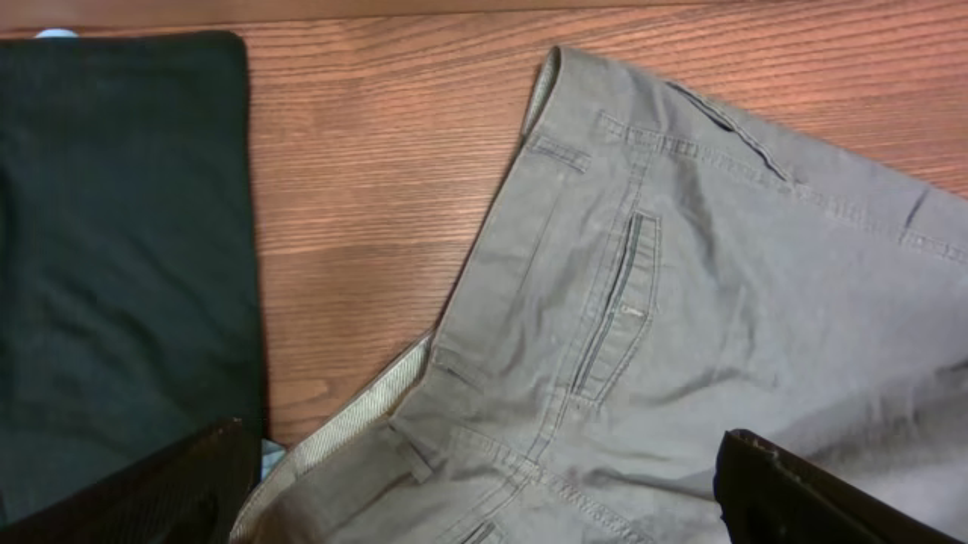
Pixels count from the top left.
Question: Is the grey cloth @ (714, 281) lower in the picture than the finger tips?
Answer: No.

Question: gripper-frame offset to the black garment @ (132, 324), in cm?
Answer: You'd move 22.1 cm left, 9.0 cm down and 18.7 cm forward.

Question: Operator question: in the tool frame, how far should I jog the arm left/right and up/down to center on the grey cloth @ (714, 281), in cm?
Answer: To line the gripper up with the grey cloth @ (714, 281) in its own frame, it should move 16.2 cm right and 8.6 cm down.

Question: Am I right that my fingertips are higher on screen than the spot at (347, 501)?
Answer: Yes.

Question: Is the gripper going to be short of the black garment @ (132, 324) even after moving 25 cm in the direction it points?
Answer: no

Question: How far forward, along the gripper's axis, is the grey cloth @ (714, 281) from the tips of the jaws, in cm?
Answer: 24.0 cm or so.

